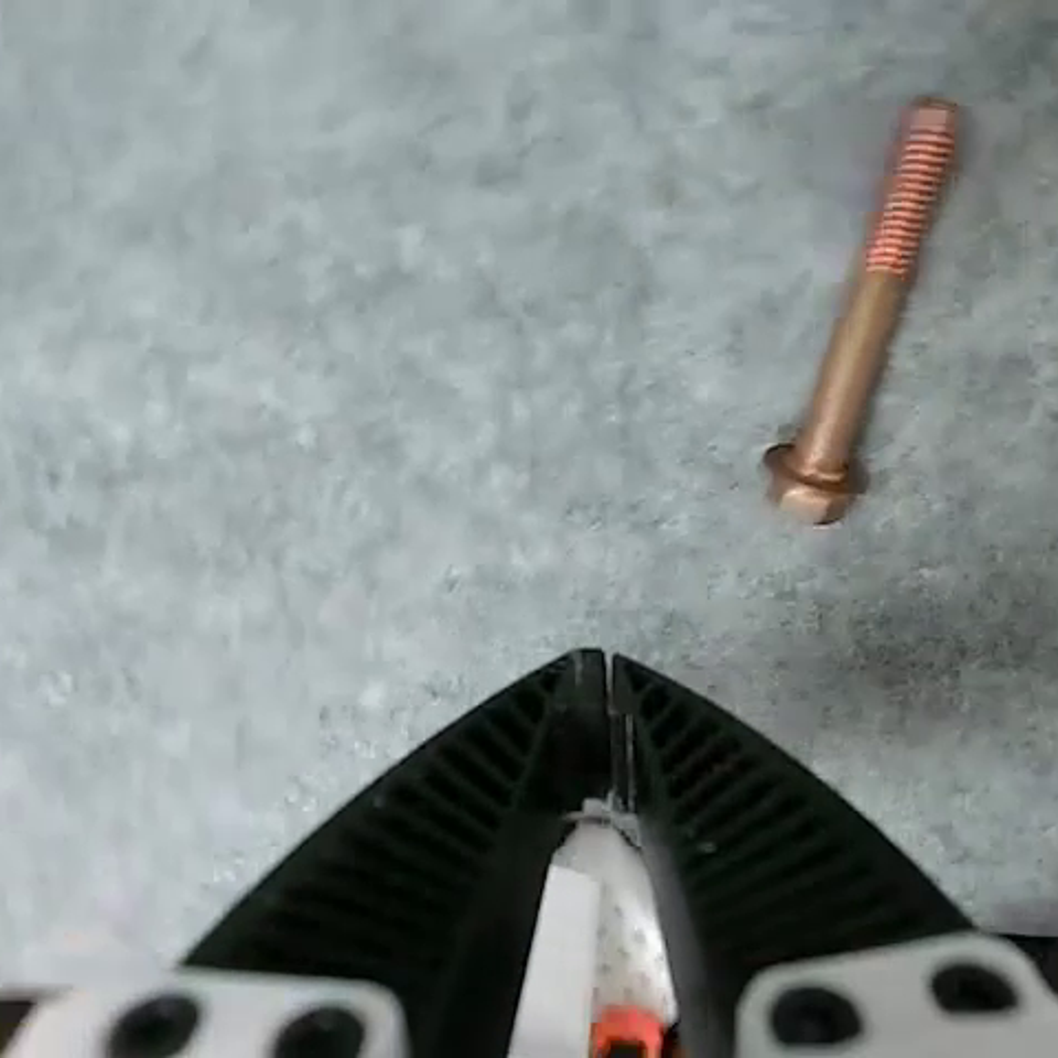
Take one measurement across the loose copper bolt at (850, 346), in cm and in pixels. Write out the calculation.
Physical span ≈ 7.5 cm
Edges: (798, 515), (927, 100)
Span in the image = √((927 − 798)² + (515 − 100)²) = 435 px
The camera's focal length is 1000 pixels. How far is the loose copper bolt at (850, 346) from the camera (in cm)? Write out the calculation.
Distance from the camera = focal length × physical span / span in the image = 1000 × 7.5 / 435 = 17.2 cm
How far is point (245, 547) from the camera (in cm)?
21.3
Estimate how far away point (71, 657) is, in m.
0.23
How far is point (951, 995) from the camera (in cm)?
7.6
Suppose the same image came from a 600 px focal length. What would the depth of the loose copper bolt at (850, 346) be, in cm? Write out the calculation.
Distance from the camera = focal length × physical span / span in the image = 600 × 7.5 / 435 = 10.3 cm
